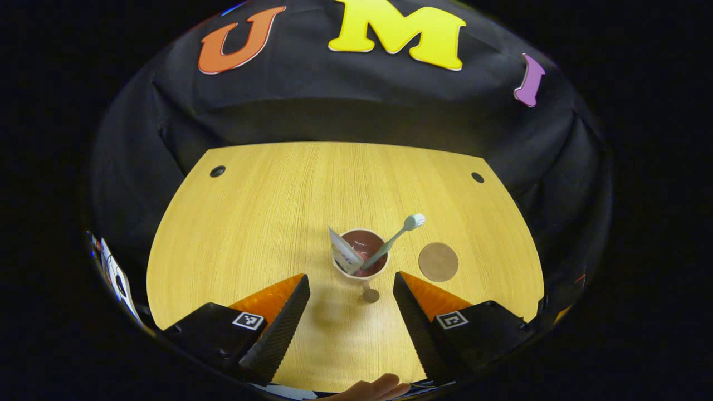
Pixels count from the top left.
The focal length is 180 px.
Prompt: Give me the range from the camera to pixel <265, 262>. Reply in plain English.
Response: Pixel <265, 262> appears at a camera distance of 280 millimetres.

Prompt: How far back is pixel <468, 162> relative to pixel <392, 282>, as seen by the camera? Reply in plain English.
Response: Relative to pixel <392, 282>, pixel <468, 162> is further back by 279 millimetres.

Prompt: Work out which of pixel <269, 288> and pixel <364, 116> is closer to the camera. Reply in plain English.
Response: Of pixel <269, 288> and pixel <364, 116>, the lower depth value goes to pixel <269, 288>.

